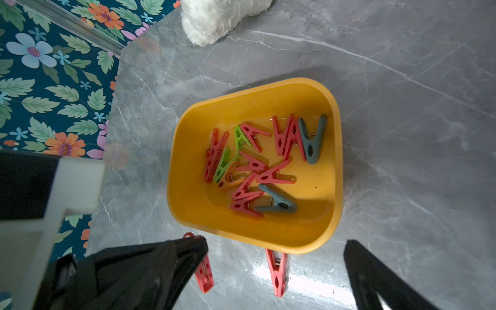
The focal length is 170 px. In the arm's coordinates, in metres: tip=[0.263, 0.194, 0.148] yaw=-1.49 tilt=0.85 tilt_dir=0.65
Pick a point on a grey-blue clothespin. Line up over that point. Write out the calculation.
Grey-blue clothespin: pixel (312, 144)
Where the gripper would land: (313, 221)
Offset right in the image ≈ 0.006 m
Offset up in the image ≈ 0.085 m
Image right, in the arm's axes = (cos(yaw), sin(yaw)) = (cos(-1.49), sin(-1.49)) = (0.081, -0.997)
Image up, in the arm's axes = (-sin(yaw), cos(yaw)) = (0.997, 0.081)
Move = offset right × image right + offset up × image up = 0.006 × (0.081, -0.997) + 0.085 × (0.997, 0.081) = (0.085, 0.001) m
New position = tip + move = (0.263, 0.194) + (0.085, 0.001) = (0.348, 0.195) m
Distance to move = √(0.085² + 0.001²) = 0.085 m
Lined up already (within 0.02 m)? 0.085 ≥ 0.02, so no
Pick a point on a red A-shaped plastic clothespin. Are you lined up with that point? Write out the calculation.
Red A-shaped plastic clothespin: pixel (278, 268)
Where the gripper would land: (313, 221)
Offset right in the image ≈ -0.049 m
Offset up in the image ≈ -0.057 m
Image right, in the arm's axes = (cos(yaw), sin(yaw)) = (cos(-1.49), sin(-1.49)) = (0.081, -0.997)
Image up, in the arm's axes = (-sin(yaw), cos(yaw)) = (0.997, 0.081)
Move = offset right × image right + offset up × image up = -0.049 × (0.081, -0.997) + (-0.057) × (0.997, 0.081) = (-0.061, 0.044) m
New position = tip + move = (0.263, 0.194) + (-0.061, 0.044) = (0.202, 0.238) m
Distance to move = √((-0.061)² + 0.044²) = 0.075 m
Lined up (within 0.02 m)? 0.075 ≥ 0.02, so no
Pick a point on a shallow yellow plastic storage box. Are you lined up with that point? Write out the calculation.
Shallow yellow plastic storage box: pixel (317, 188)
Where the gripper would land: (313, 221)
Offset right in the image ≈ 0.005 m
Offset up in the image ≈ 0.035 m
Image right, in the arm's axes = (cos(yaw), sin(yaw)) = (cos(-1.49), sin(-1.49)) = (0.081, -0.997)
Image up, in the arm's axes = (-sin(yaw), cos(yaw)) = (0.997, 0.081)
Move = offset right × image right + offset up × image up = 0.005 × (0.081, -0.997) + 0.035 × (0.997, 0.081) = (0.035, -0.002) m
New position = tip + move = (0.263, 0.194) + (0.035, -0.002) = (0.298, 0.192) m
Distance to move = √(0.035² + (-0.002)²) = 0.035 m
Lined up (within 0.02 m)? 0.035 ≥ 0.02, so no
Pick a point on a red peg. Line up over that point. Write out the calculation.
Red peg: pixel (255, 165)
Where the gripper would land: (313, 221)
Offset right in the image ≈ -0.078 m
Offset up in the image ≈ 0.067 m
Image right, in the arm's axes = (cos(yaw), sin(yaw)) = (cos(-1.49), sin(-1.49)) = (0.081, -0.997)
Image up, in the arm's axes = (-sin(yaw), cos(yaw)) = (0.997, 0.081)
Move = offset right × image right + offset up × image up = -0.078 × (0.081, -0.997) + 0.067 × (0.997, 0.081) = (0.060, 0.083) m
New position = tip + move = (0.263, 0.194) + (0.060, 0.083) = (0.323, 0.277) m
Distance to move = √(0.060² + 0.083²) = 0.102 m
Lined up already (within 0.02 m)? 0.102 ≥ 0.02, so no
